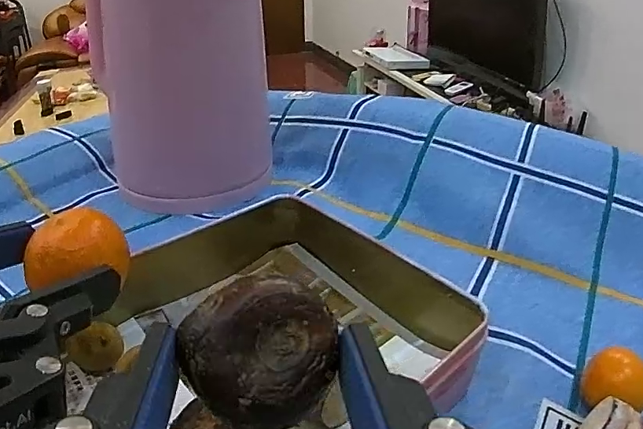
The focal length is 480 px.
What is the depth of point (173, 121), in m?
0.344
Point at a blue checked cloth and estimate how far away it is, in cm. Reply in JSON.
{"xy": [584, 243], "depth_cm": 28.1}
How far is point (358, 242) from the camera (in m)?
0.254
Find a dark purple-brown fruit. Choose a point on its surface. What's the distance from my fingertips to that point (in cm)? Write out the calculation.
Where the fingertips would meet: at (259, 345), depth ≈ 12.9 cm
Dark purple-brown fruit: at (256, 350), depth ≈ 11.0 cm
Forward = object depth − fingertip depth = 11.0 − 12.9 = -1.9 cm
Right of the fingertips ≈ -0.1 cm
Down from the fingertips ≈ -0.4 cm
Straight-line distance = √(forward² + right² + down²) = √((-1.9)² + (-0.1)² + (-0.4)²) = 1.9 cm
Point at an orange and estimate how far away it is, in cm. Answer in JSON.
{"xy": [82, 240], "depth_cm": 18.2}
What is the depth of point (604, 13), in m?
1.181
